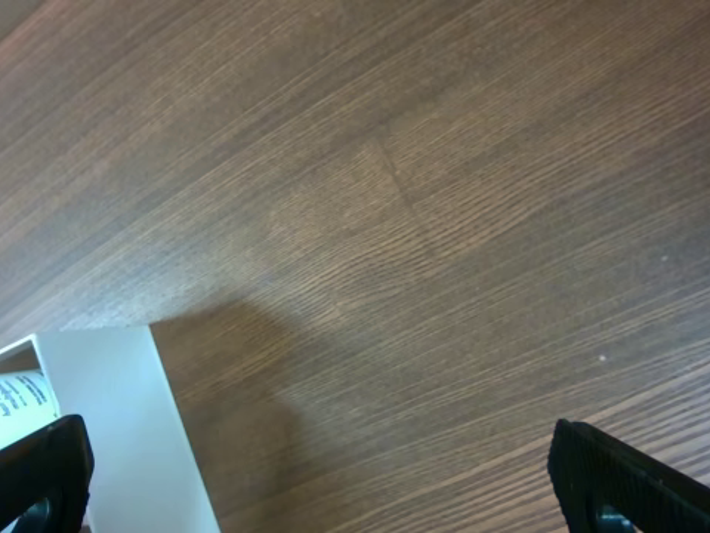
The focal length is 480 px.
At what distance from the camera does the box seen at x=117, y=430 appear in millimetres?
295
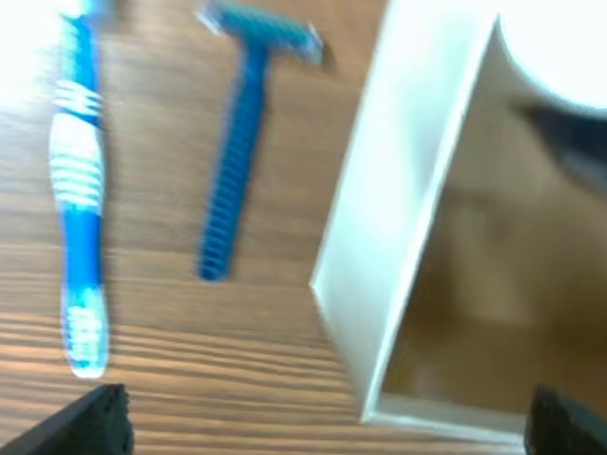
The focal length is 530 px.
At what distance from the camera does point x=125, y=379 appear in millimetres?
252
